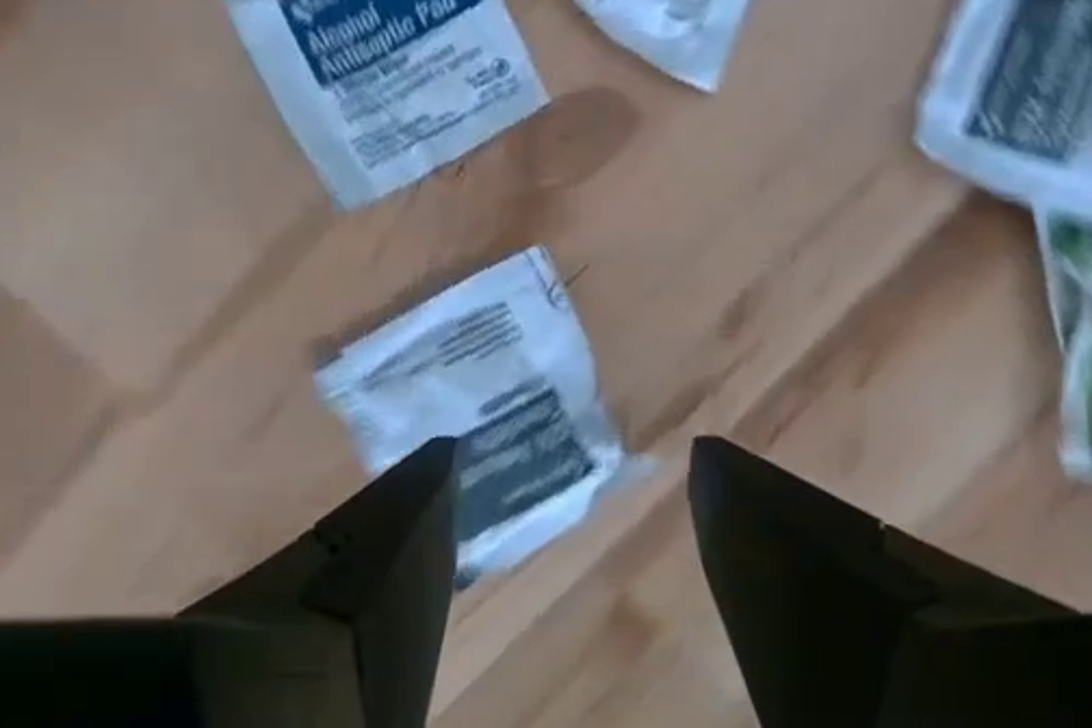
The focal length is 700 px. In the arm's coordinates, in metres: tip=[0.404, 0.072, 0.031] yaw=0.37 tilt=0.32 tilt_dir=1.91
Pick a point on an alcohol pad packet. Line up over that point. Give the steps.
Alcohol pad packet: at (473, 371)
Where the gripper would land: (561, 417)
Offset right in the image ≈ -0.019 m
Offset up in the image ≈ 0.011 m
Image right, in the arm's axes = (cos(yaw), sin(yaw)) = (cos(0.37), sin(0.37)) = (0.932, 0.362)
Image up, in the arm's axes = (-sin(yaw), cos(yaw)) = (-0.362, 0.932)
Move = offset right * image right + offset up * image up = -0.019 * (0.932, 0.362) + 0.011 * (-0.362, 0.932) = (-0.022, 0.003) m
Target = tip + move = (0.404, 0.072) + (-0.022, 0.003) = (0.382, 0.075) m
Distance to move = sqrt((-0.022)^2 + 0.003^2) = 0.022 m
Lined up before moving (within 0.02 m)? 0.022 >= 0.02, so no
